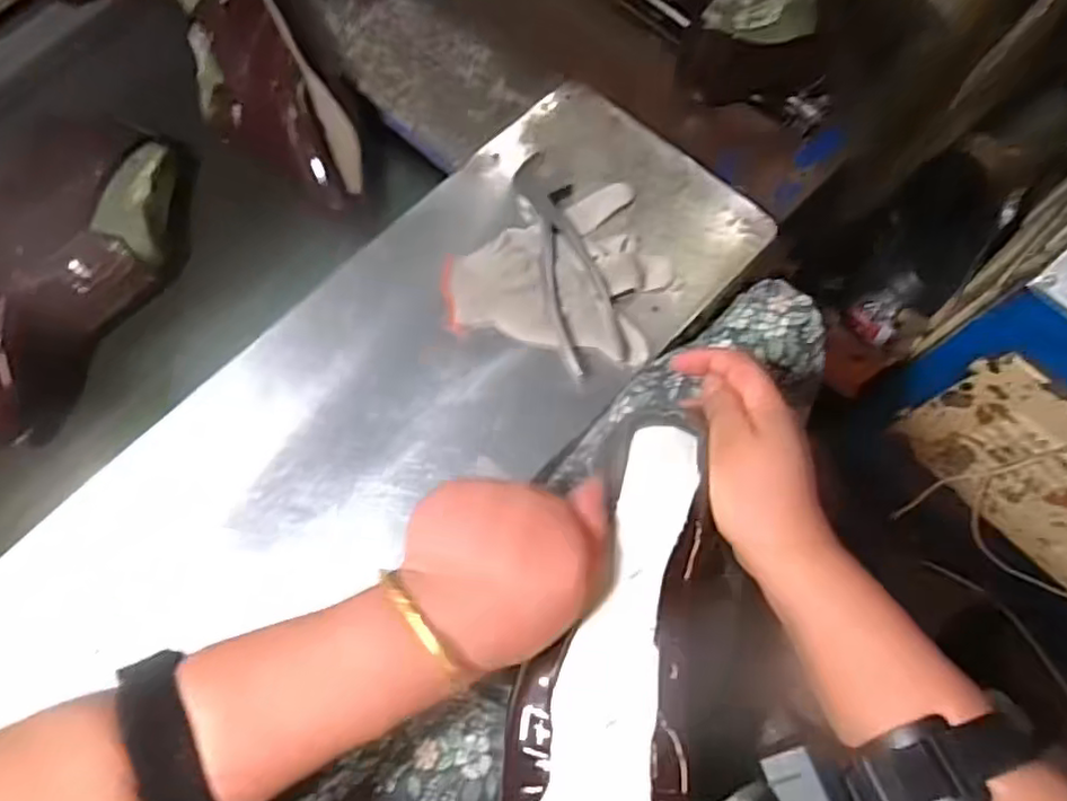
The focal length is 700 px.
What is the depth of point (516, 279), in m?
0.524
